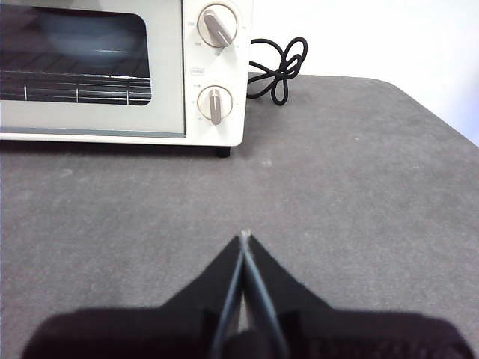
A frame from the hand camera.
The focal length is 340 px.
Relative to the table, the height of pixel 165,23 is fifteen centimetres.
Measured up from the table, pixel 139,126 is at four centimetres.
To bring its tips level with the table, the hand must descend twelve centimetres.
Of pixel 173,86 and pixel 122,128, pixel 122,128 is lower.
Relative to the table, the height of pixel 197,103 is seven centimetres.
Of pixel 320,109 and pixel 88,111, pixel 88,111 is higher.
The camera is twenty-one centimetres above the table.
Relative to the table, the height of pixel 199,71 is eleven centimetres.
